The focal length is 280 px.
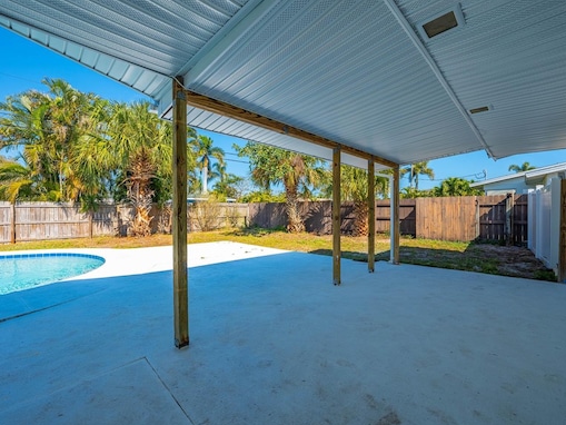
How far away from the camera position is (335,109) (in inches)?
131

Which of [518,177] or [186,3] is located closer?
[186,3]

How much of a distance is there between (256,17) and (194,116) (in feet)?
6.46

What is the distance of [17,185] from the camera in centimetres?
985

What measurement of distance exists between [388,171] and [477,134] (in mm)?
2644

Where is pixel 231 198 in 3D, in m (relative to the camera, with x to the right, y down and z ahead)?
(-4.47, -1.21, 24.61)

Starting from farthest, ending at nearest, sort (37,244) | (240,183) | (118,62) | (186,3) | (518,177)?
(240,183) > (518,177) > (37,244) > (118,62) > (186,3)

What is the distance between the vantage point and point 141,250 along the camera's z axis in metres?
8.25

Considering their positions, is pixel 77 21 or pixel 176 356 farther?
pixel 176 356

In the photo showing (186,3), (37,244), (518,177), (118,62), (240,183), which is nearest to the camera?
(186,3)

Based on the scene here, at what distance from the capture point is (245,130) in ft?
12.9

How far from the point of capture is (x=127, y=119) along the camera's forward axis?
387 inches

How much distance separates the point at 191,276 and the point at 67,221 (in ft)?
27.7

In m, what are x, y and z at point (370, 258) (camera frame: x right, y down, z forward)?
(1.71, 0.90, 5.39)

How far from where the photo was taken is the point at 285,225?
14.0m

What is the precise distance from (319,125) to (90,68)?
8.54 feet

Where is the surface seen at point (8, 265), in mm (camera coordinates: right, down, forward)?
(-7056, 1362, 7225)

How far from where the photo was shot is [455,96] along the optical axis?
288 cm

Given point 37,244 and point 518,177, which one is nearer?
point 37,244

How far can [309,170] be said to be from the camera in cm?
1180

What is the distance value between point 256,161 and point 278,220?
3552 mm

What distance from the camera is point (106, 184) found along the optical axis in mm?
11760

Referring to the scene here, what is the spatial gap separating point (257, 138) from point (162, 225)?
9455 millimetres
